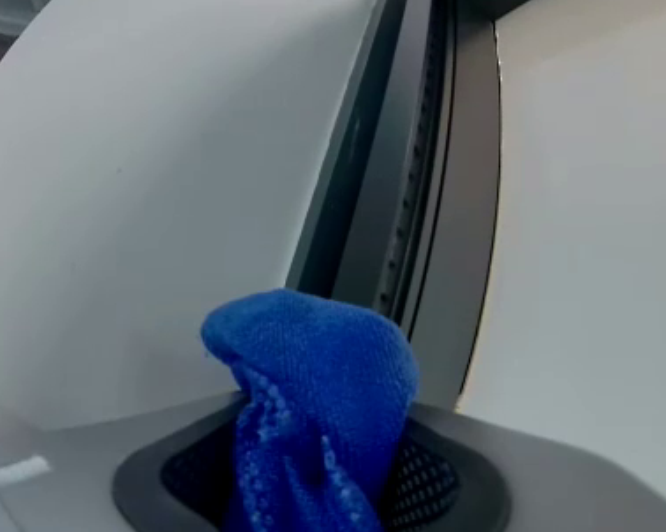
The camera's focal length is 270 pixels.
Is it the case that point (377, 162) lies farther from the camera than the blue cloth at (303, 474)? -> Yep
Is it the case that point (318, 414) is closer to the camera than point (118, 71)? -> Yep
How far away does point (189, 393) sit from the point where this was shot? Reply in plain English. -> Around 15.5 centimetres.
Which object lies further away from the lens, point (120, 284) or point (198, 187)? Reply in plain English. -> Point (198, 187) lies farther out.
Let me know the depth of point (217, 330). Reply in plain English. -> 9.5 centimetres.
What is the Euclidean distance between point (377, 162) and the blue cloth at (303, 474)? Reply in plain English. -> 14.8 centimetres or so.
